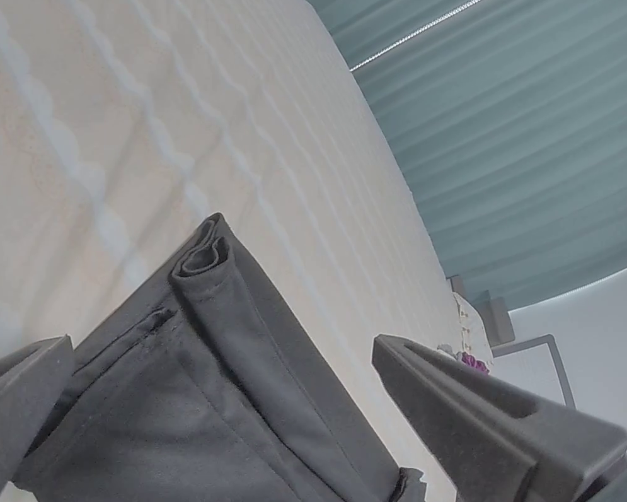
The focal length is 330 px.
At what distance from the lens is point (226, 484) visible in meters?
0.16

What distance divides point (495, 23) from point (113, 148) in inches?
69.27

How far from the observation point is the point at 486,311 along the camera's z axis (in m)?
1.97

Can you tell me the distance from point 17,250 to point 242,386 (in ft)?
0.48

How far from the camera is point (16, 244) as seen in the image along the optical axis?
0.10 meters

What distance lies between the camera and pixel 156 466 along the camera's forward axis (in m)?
0.13

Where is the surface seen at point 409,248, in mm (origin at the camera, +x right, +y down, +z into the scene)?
(268, -3, 937)

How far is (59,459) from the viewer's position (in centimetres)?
9.8

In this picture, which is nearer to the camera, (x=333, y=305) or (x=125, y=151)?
(x=125, y=151)

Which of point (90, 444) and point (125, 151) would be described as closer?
point (90, 444)

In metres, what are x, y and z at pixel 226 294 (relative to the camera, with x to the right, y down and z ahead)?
(-0.052, 0.028, 0.198)

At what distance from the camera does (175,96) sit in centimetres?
22.6

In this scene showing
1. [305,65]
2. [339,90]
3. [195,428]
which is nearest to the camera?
[195,428]

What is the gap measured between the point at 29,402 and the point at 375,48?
5.691 feet

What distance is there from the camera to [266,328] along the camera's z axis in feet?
0.76

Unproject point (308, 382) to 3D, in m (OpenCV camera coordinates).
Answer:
(-0.001, 0.107, 0.267)

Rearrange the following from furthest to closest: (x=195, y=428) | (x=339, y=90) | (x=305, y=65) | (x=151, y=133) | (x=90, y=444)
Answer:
(x=339, y=90) > (x=305, y=65) > (x=151, y=133) > (x=195, y=428) > (x=90, y=444)

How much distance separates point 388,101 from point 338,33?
0.42 metres

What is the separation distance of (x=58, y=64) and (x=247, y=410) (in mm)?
241

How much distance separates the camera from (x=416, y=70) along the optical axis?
1438 millimetres

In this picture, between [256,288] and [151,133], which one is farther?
[256,288]

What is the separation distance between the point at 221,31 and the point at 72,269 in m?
0.35

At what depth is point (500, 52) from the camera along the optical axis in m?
1.31
